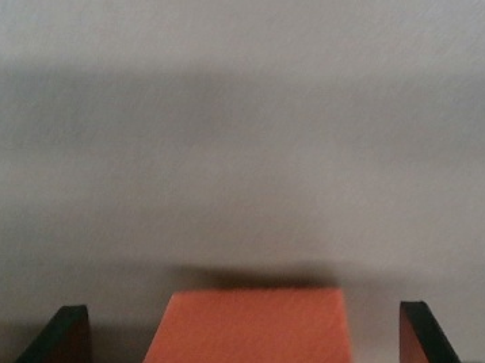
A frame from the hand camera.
[request] how far should the hand go to the side and up or down to be in front of the orange block at x=247, y=356
(Unit: millimeters) Roughly is fine. Use signs: + is right and down.
[reply] +2, +3
[request] Give me the range from the camera to the orange block at x=247, y=356. (Unit: millimeters) Roughly is fine.
[reply] 145
